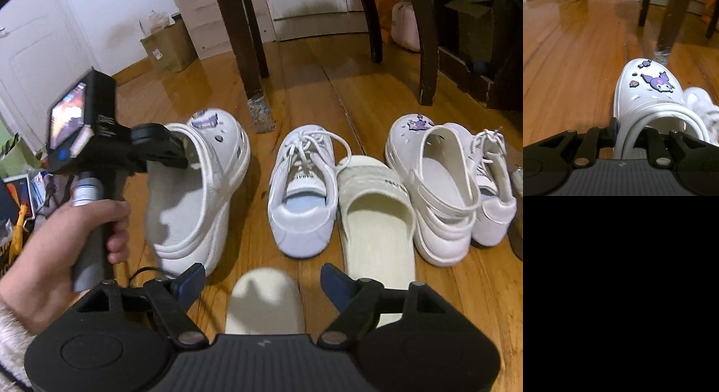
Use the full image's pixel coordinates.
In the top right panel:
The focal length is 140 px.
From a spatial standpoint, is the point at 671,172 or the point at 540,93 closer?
the point at 671,172

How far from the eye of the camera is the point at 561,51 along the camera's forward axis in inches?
18.02

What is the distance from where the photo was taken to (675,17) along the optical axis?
0.258 metres

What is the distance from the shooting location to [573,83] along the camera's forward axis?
1.202 feet

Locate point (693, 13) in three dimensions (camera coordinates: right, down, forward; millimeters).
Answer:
(630, -719, 907)

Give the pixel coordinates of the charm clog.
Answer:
(649, 92)

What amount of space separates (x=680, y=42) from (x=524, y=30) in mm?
844

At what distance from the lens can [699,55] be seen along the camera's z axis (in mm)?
501

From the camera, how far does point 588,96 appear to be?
0.341m

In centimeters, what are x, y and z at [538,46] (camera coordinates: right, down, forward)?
(-34.9, -21.3, 48.0)

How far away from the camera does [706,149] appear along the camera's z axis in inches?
2.56

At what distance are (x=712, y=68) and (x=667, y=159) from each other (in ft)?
1.781

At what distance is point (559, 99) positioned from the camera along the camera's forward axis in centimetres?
33.1

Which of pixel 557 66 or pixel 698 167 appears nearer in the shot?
pixel 698 167

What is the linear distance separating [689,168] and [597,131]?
0.063m

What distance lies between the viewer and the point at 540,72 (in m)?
0.386

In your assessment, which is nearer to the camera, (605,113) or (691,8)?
(605,113)

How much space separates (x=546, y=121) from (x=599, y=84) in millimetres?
168
